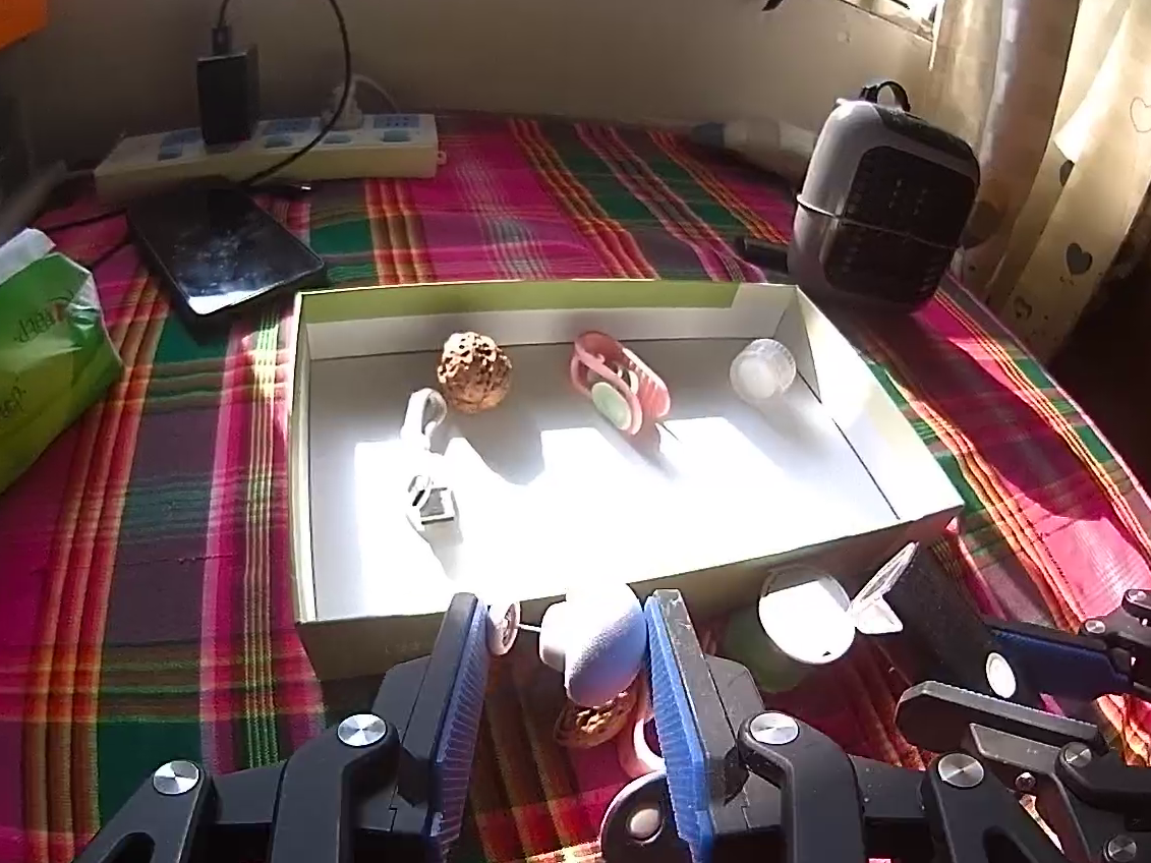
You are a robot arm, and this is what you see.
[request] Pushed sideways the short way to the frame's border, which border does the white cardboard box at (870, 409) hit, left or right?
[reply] Right
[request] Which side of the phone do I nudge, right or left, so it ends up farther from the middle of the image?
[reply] Right
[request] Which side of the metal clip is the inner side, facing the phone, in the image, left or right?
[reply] Left
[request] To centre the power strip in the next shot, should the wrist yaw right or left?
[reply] Left
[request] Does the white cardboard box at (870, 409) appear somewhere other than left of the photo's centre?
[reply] Yes
